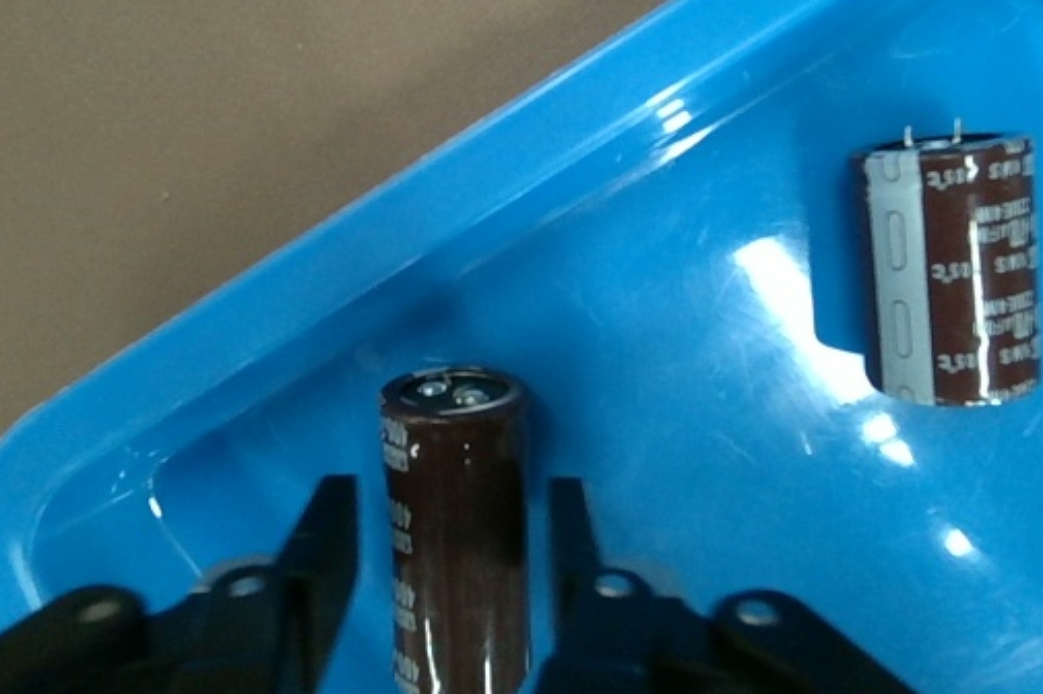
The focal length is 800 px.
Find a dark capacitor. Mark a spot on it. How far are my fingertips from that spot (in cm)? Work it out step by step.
Where the fingertips would meet: at (450, 551), depth ~ 16.4 cm
Dark capacitor: at (453, 540), depth ~ 14.9 cm
Forward = object depth - fingertip depth = 14.9 - 16.4 = -1.5 cm
Right of the fingertips ~ 0.2 cm
Down from the fingertips ~ -0.8 cm
Straight-line distance = sqrt(forward**2 + right**2 + down**2) = sqrt((-1.5)**2 + 0.2**2 + (-0.8)**2) = 1.7 cm
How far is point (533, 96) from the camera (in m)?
0.133
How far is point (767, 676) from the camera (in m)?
0.098
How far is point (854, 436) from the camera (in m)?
0.171
